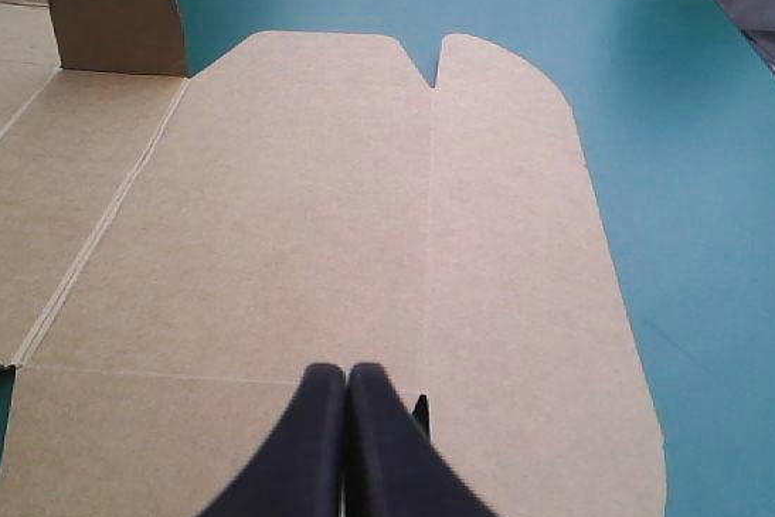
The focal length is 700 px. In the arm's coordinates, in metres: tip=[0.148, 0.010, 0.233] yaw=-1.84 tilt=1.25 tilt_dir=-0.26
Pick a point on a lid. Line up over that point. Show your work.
Lid: pixel (354, 206)
Where the gripper would land: below the image
Gap right in the image ≈ 0.006 m
Gap up in the image ≈ 0.255 m
Image right, in the arm's axes = (cos(yaw), sin(yaw)) = (cos(-1.84), sin(-1.84)) = (-0.266, -0.964)
Image up, in the arm's axes = (-sin(yaw), cos(yaw)) = (0.964, -0.266)
Move = gap right × image right + gap up × image up = 0.006 × (-0.266, -0.964) + 0.255 × (0.964, -0.266) = (0.244, -0.074) m
Goal = tip + move = (0.148, 0.010) + (0.244, -0.074) = (0.392, -0.064) m
Length of the move = √(0.244² + (-0.074)²) = 0.255 m
Lined up already (within 0.02 m)? 0.255 ≥ 0.02, so no
